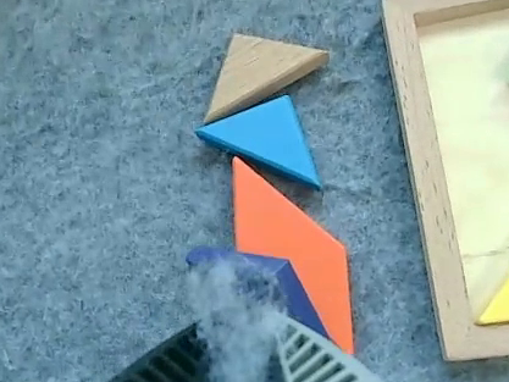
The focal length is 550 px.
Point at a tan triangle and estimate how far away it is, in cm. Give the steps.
Position in the image: (259, 66)
Opposite edges: (241, 34), (270, 96)
Apparent size = √((270 − 241)² + (96 − 34)²) = 68 px
Actual size ≈ 2.4 cm
Depth = focal length × actual size / apparent size = 550 × 2.4 / 68 = 19.4 cm
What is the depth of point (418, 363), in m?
0.173
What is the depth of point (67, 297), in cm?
19.7
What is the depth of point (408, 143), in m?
0.178
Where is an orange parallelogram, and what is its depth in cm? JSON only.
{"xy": [272, 227], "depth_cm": 17.9}
